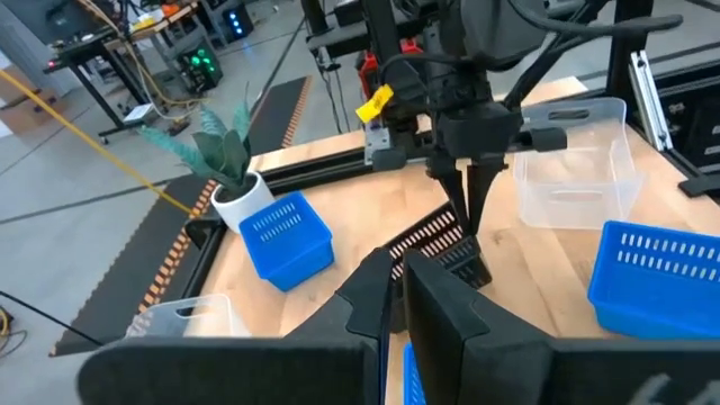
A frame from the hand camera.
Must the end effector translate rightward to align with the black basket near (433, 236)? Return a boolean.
true
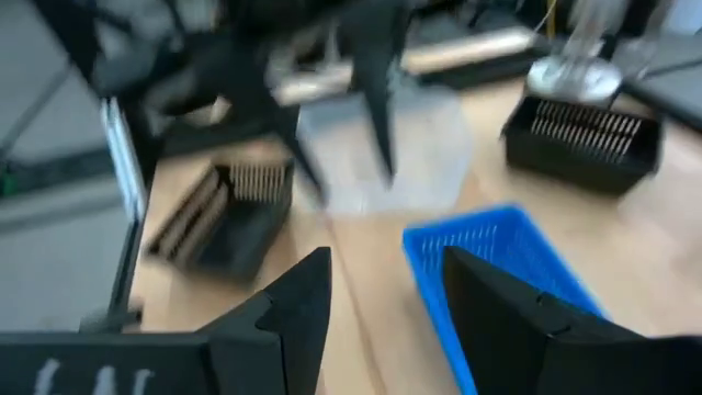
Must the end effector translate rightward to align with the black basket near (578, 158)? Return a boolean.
true
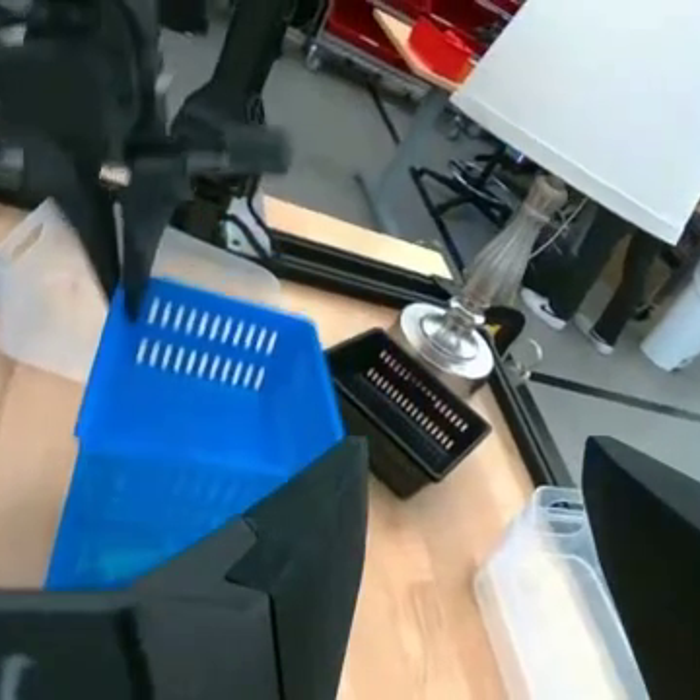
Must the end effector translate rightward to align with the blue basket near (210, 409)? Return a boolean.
false
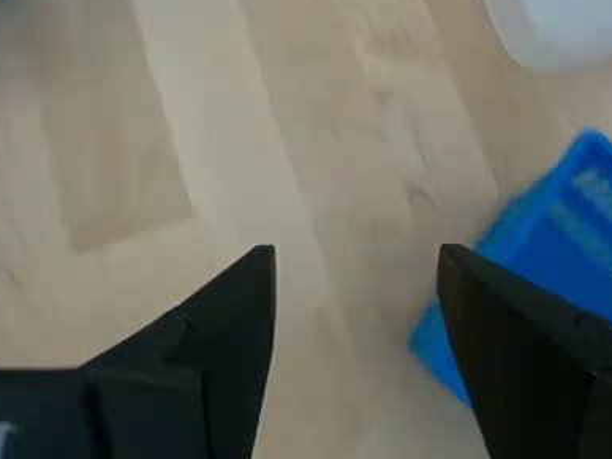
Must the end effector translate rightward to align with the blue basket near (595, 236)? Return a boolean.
true
